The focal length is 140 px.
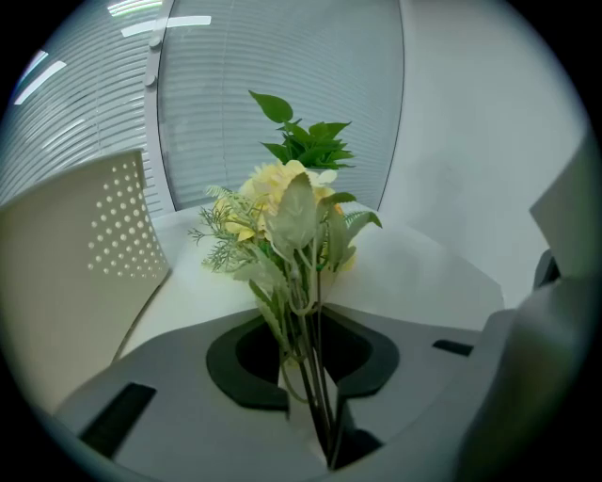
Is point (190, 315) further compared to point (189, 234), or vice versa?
point (189, 234)

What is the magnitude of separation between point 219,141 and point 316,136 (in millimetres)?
257

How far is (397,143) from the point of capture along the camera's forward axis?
2.196ft

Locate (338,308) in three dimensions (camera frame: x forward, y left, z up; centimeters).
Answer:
(13.3, -3.8, -7.1)

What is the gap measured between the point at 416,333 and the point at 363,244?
0.474 feet

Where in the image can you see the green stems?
(314,377)

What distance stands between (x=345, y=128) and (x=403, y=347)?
65.8 cm

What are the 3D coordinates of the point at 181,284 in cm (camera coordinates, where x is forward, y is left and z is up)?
(12.8, 13.5, -5.3)

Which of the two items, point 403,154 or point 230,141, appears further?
point 403,154

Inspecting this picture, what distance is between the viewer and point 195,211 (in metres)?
0.286

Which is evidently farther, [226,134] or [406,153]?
[406,153]

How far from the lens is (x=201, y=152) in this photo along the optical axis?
0.282 metres

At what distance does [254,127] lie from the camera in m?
0.320

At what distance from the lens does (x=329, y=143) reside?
24.2 centimetres

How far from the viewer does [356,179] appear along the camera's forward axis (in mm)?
647

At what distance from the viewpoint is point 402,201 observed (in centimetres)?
77.4

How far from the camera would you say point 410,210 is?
74.6 cm

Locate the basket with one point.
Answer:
(57, 281)

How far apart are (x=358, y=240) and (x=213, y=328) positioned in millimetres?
229
